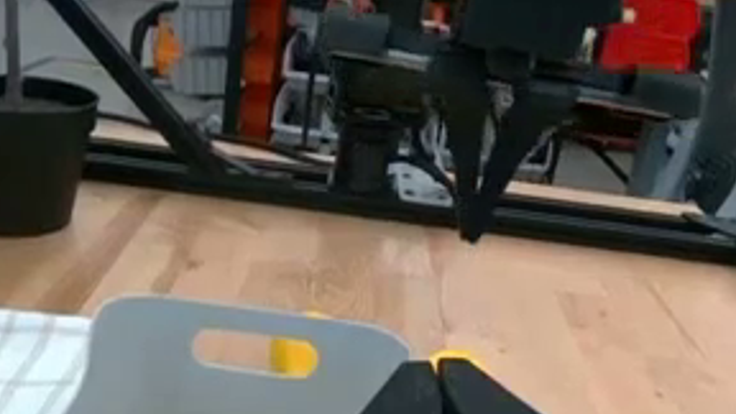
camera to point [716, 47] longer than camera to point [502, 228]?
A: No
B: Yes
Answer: B
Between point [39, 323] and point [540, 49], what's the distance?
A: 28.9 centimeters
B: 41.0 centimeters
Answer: A
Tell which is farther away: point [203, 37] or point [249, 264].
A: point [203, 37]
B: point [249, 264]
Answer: A
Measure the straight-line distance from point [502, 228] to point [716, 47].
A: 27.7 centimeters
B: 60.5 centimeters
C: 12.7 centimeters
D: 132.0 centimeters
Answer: D
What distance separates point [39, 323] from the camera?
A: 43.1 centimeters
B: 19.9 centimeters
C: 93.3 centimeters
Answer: A
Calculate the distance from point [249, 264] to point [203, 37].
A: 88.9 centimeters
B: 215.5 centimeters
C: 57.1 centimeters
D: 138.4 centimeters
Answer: B
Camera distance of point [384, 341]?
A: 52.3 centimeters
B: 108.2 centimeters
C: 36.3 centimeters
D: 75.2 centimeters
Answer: C
